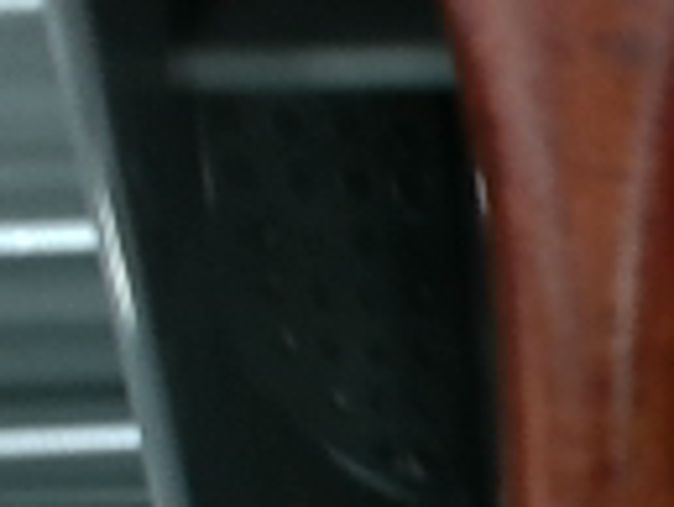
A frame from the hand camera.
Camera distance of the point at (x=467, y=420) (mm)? Around 209mm.
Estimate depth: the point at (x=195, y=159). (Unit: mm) Around 98mm.
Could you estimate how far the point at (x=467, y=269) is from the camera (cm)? Around 20.0cm.
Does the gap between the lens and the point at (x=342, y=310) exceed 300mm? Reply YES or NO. NO.
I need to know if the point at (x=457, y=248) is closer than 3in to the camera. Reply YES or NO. NO.
